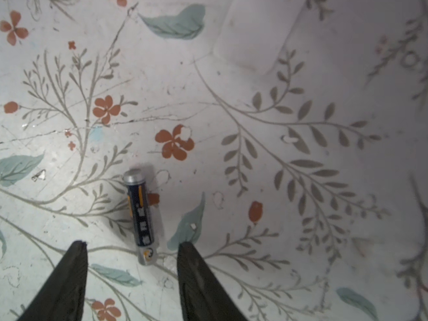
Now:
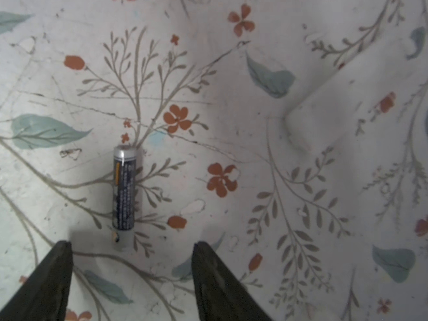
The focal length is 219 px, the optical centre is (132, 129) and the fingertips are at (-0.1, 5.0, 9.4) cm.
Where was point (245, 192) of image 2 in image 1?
[206, 145]
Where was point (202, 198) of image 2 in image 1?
[164, 169]
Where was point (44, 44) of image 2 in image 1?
out of view
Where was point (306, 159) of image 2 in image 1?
[262, 80]
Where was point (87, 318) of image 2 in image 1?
[111, 304]
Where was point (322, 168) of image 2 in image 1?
[292, 79]
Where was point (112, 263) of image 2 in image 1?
[110, 252]
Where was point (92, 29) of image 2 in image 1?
[11, 76]
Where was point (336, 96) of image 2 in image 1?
out of view
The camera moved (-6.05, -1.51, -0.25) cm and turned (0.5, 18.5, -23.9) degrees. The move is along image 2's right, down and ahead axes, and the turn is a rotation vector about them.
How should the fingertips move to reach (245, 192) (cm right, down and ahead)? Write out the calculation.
Match in image 1: (206, 145)
Lens distortion: small
Corrected for the turn = (206, 145) rotated by (-0.5, -18.5, 23.9) degrees = (122, 159)
Disparity in x = 122 - 245 = -123 px
Pixels from centre = 122 - 132 = -10 px
Depth = (focal length * move right - pixels from centre * move ahead) / disparity = (219 * (-6.05) - (-10) * (-0.25)) / (-123) = (-1324.95 - 2.5) / (-123) = -1327.45 / (-123) = 10.8 cm
Right of the camera: about 5.6 cm
Down from the camera: about 2.9 cm
From the fingertips = (right, down, depth) - fingertips = (5.6, 2.9, 10.8) - (-0.1, 5.0, 9.4) = (5.7, -2.1, 1.4) cm
If I closed now, would that point be between the fingertips? no
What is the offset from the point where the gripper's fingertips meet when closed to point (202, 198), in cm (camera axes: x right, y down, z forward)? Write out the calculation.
Match in image 1: (164, 169)
Lens distortion: small
Corrected for the turn = (164, 169) rotated by (-0.5, -18.5, 23.9) degrees = (75, 167)
Disparity in x = 75 - 202 = -127 px
Pixels from centre = 75 - 132 = -57 px
Depth = (focal length * move right - pixels from centre * move ahead) / disparity = (219 * (-6.05) - (-57) * (-0.25)) / (-127) = (-1324.95 - 14.25) / (-127) = -1339.2 / (-127) = 10.5 cm
Right of the camera: about 3.4 cm
Down from the camera: about 3.1 cm
From the fingertips = (right, down, depth) - fingertips = (3.4, 3.1, 10.5) - (-0.1, 5.0, 9.4) = (3.5, -1.9, 1.1) cm
If I closed now, would that point be between the fingertips? no
